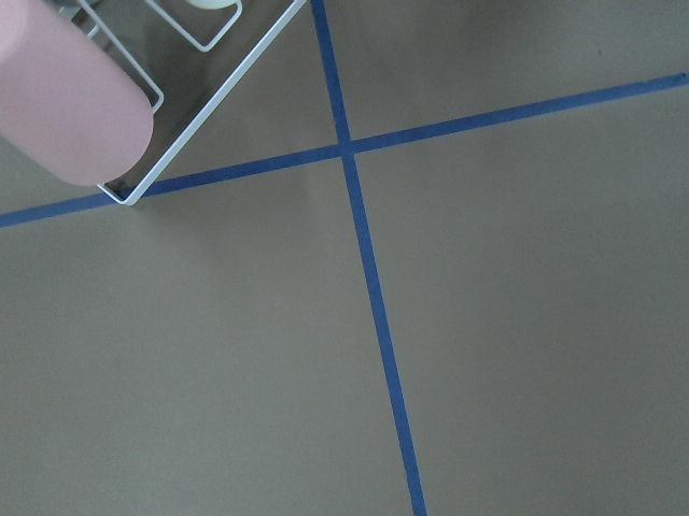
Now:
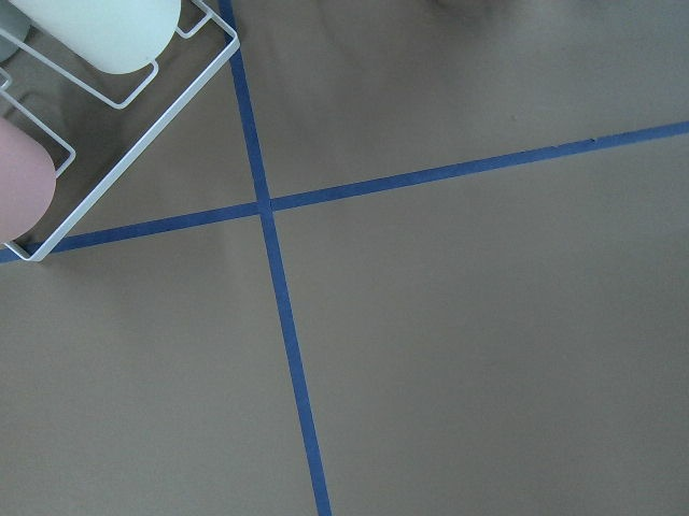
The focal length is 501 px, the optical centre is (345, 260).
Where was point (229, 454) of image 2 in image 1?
[315, 389]
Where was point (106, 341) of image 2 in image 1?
[196, 281]
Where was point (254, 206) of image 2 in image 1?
[335, 149]
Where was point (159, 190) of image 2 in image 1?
[243, 134]
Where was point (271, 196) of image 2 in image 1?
[352, 138]
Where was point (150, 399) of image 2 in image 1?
[239, 336]
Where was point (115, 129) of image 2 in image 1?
[200, 74]
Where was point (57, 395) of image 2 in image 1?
[153, 331]
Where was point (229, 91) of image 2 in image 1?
[310, 32]
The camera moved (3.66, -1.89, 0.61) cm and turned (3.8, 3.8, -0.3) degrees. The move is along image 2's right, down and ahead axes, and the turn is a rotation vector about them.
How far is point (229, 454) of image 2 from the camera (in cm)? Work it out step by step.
In image 1: (315, 389)
Lens distortion: small
Corrected for the turn = (315, 389) rotated by (-3.8, -3.8, 0.3) degrees = (280, 426)
Parallax in x = 280 - 229 = 51 px
Pixels from centre = 280 - 345 = -65 px
Depth = (focal length · move right - pixels from centre · move ahead) / parallax = (501 · 3.66 - (-65) · 0.61) / 51 = (1833.66 - (-39.65)) / 51 = 1873.31 / 51 = 36.7 cm
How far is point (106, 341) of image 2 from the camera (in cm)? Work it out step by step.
In image 1: (196, 281)
Lens distortion: small
Corrected for the turn = (196, 281) rotated by (-3.8, -3.8, 0.3) degrees = (158, 314)
Parallax in x = 158 - 106 = 52 px
Pixels from centre = 158 - 345 = -187 px
Depth = (focal length · move right - pixels from centre · move ahead) / parallax = (501 · 3.66 - (-187) · 0.61) / 52 = (1833.66 - (-114.07)) / 52 = 1947.73 / 52 = 37.5 cm
